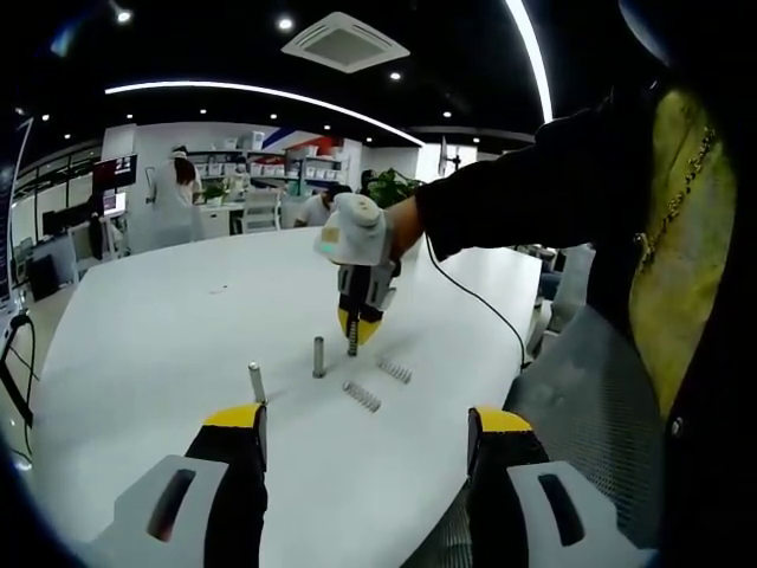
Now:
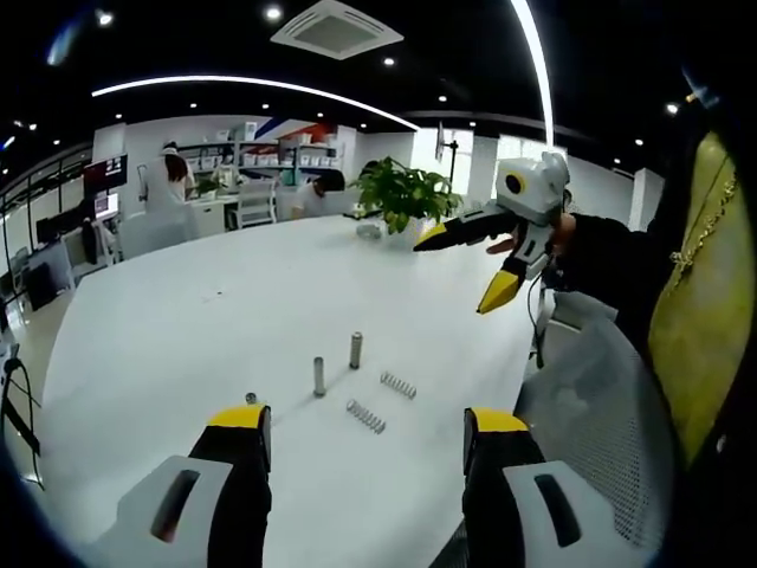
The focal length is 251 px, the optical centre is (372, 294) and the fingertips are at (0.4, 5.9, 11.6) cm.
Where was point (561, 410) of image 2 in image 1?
[549, 395]
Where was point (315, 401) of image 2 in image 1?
[313, 381]
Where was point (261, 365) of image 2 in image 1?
[263, 348]
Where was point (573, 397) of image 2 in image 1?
[560, 383]
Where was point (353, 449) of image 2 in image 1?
[348, 425]
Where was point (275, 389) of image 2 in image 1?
[275, 370]
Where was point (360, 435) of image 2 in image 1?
[356, 415]
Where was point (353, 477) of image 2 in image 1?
[347, 451]
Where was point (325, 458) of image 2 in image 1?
[321, 432]
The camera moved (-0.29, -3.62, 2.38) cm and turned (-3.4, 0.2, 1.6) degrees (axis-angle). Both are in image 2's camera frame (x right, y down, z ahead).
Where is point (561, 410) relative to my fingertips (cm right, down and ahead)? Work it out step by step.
Match in image 1: (549, 395)
Lens distortion: too large to triangulate
Depth by eye ≈ 21.7 cm
Right of the camera ≈ 23.0 cm
Down from the camera ≈ 14.0 cm
Offset = (right, down, depth) - fingertips = (23.0, 14.0, 21.7) - (0.4, 5.9, 11.6) = (22.6, 8.1, 10.1) cm
Would closing now pinch that exact spot? no
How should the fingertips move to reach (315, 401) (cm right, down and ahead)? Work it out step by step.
Match in image 1: (313, 381)
Lens distortion: too large to triangulate
Depth by eye ≈ 28.2 cm
Right of the camera ≈ -7.1 cm
Down from the camera ≈ 13.1 cm
Offset = (right, down, depth) - fingertips = (-7.1, 13.1, 28.2) - (0.4, 5.9, 11.6) = (-7.5, 7.2, 16.6) cm
Would closing now pinch that exact spot? no
